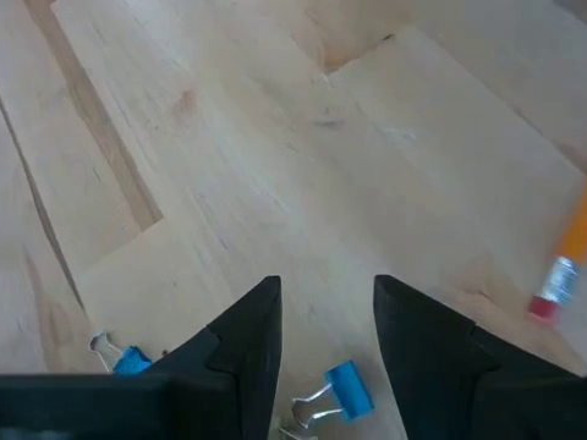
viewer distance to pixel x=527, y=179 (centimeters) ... 13.7
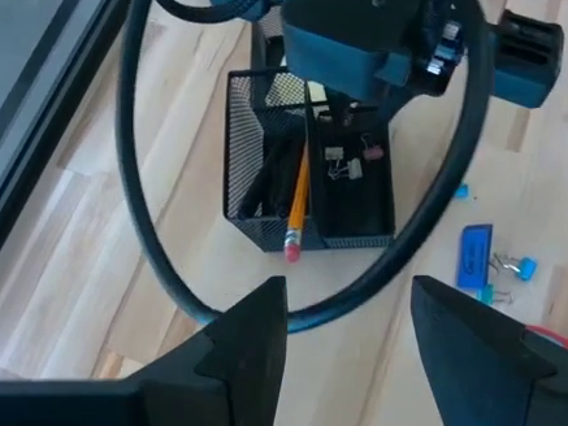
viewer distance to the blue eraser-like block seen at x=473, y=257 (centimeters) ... 29.8
